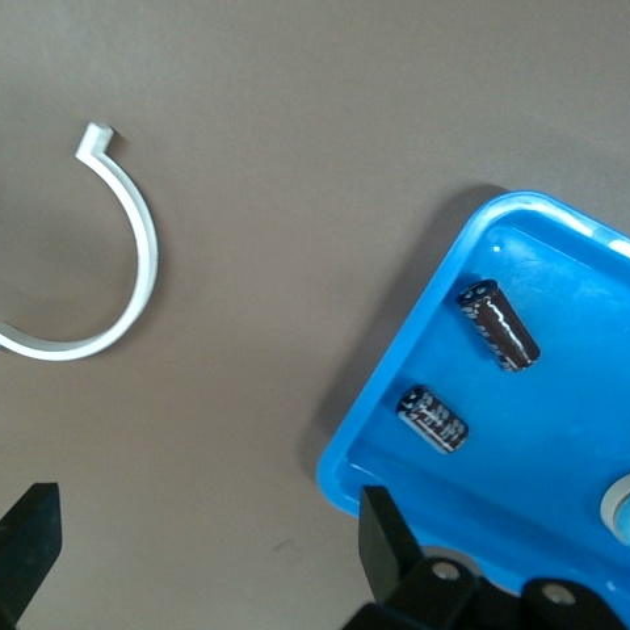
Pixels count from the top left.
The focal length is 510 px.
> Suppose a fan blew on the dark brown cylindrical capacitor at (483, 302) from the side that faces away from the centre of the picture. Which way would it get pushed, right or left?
left
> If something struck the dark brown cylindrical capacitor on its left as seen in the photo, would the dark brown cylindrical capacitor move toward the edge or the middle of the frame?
the edge
